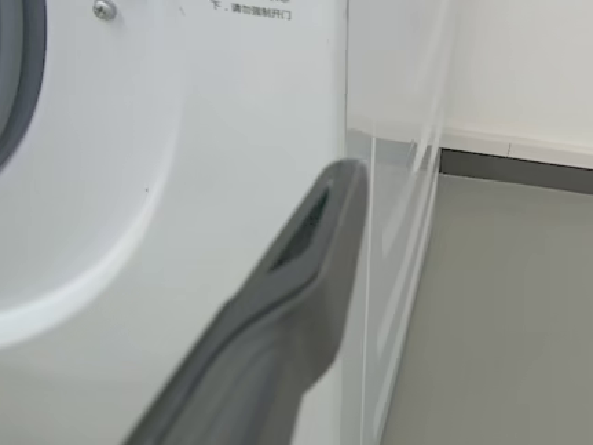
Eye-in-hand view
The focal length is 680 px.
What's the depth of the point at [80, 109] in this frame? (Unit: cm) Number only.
33.5
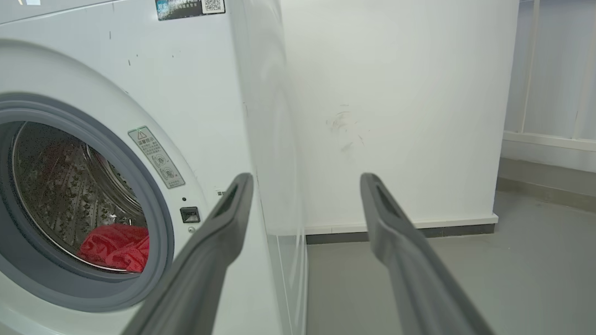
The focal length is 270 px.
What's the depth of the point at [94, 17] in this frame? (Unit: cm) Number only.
26.0
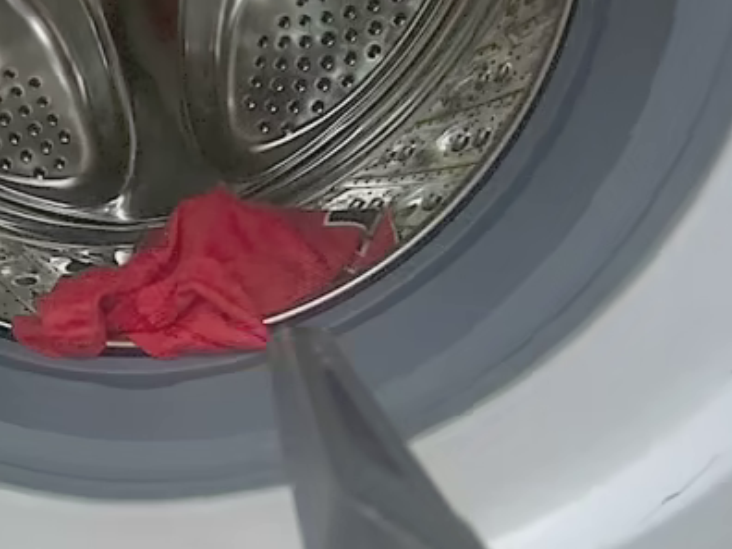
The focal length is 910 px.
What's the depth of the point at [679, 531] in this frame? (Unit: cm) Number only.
37.2
